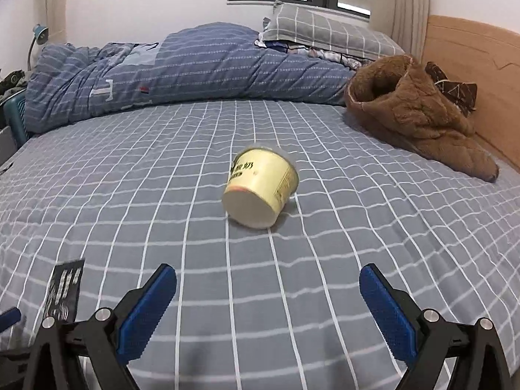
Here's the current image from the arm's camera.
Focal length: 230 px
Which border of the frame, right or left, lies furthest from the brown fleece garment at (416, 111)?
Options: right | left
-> left
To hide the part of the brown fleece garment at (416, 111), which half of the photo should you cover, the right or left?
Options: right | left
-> right
